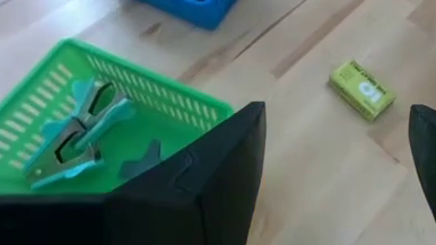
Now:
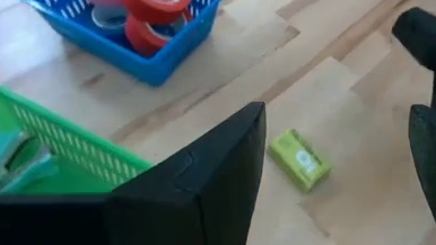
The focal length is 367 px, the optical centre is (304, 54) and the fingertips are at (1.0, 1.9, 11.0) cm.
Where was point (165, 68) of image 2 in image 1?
[218, 11]
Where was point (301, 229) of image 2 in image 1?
[369, 155]
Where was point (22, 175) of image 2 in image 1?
[103, 119]
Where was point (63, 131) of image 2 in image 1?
[135, 76]
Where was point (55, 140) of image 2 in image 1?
[129, 85]
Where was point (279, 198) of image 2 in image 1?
[345, 127]
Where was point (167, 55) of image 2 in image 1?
out of view
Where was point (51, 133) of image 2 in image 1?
[124, 79]
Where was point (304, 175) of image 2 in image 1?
[369, 105]
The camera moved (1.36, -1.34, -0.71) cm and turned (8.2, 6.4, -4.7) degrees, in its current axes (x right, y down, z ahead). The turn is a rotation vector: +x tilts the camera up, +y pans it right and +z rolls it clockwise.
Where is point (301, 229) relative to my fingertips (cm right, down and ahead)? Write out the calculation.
Match in image 1: (369, 155)
Lens distortion: small
Corrected for the turn = (369, 155) rotated by (-8.2, -6.4, 4.7) degrees = (319, 216)
Shift in x = 319 - 301 = 18 px
Pixels from centre = 319 - 304 = 15 px
Depth = (focal length × move right - pixels from centre × move ahead) / shift = (367 × 1.36 - 15 × (-0.71)) / 18 = (499.12 - (-10.65)) / 18 = 509.77 / 18 = 28.3 cm
Right of the camera = (x - centre x) × depth / focal length = (301 - 304) × 28.3 / 367 = -0.2 cm
Down from the camera = (y - centre y) × depth / focal length = (229 - 54) × 28.3 / 367 = 13.5 cm
From the fingertips = (right, down, depth) - fingertips = (-0.2, 13.5, 28.3) - (1.0, 1.9, 11.0) = (-1.2, 11.6, 17.3) cm
Between the fingers? no
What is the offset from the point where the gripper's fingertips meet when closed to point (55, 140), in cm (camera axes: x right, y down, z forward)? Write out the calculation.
Match in image 1: (129, 85)
Lens distortion: small, but the parallax is too slight for a reliable depth
Estimated depth ≈ 27.0 cm
Right of the camera ≈ -18.6 cm
Down from the camera ≈ 6.4 cm
From the fingertips = (right, down, depth) - fingertips = (-18.6, 6.4, 27.0) - (1.0, 1.9, 11.0) = (-19.6, 4.5, 16.0) cm
Between the fingers? no
